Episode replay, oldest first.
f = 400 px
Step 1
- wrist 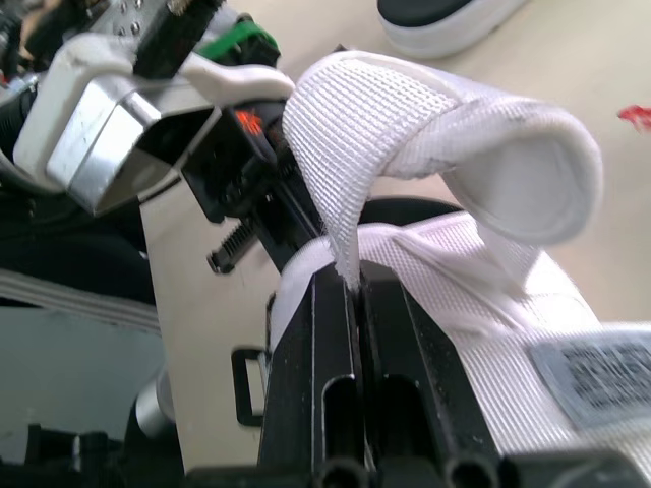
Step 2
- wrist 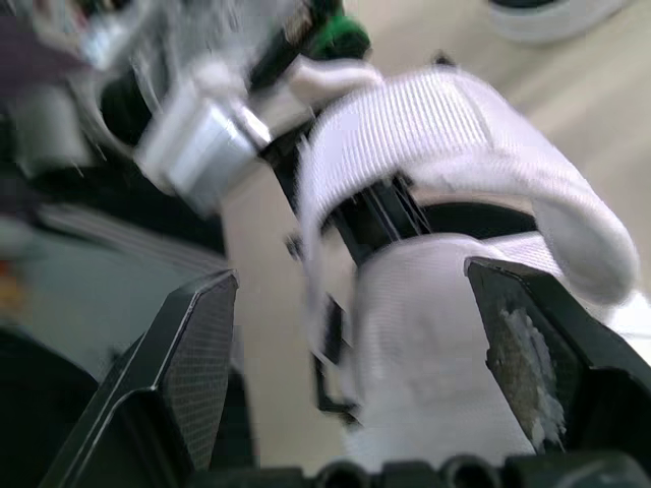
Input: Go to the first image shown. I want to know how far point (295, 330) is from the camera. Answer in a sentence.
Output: The camera is 2.7 inches from point (295, 330).
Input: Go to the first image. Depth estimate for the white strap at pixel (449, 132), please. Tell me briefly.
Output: 2.6 inches or so.
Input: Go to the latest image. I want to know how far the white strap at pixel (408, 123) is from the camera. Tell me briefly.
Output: 3.5 inches or so.
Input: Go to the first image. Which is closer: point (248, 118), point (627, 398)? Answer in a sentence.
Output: Point (627, 398) is the nearer one.
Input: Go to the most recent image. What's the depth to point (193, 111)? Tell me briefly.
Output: About 4.5 inches from the camera.
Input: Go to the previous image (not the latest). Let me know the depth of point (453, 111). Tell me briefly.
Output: 2.6 inches from the camera.
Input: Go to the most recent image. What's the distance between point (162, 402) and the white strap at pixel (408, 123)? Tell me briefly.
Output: 2.9 inches
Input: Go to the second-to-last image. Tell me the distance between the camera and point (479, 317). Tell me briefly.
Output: Maybe 3.7 inches.
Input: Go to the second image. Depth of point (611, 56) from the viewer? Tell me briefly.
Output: Maybe 8.4 inches.
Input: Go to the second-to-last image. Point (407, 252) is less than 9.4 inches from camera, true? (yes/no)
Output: yes
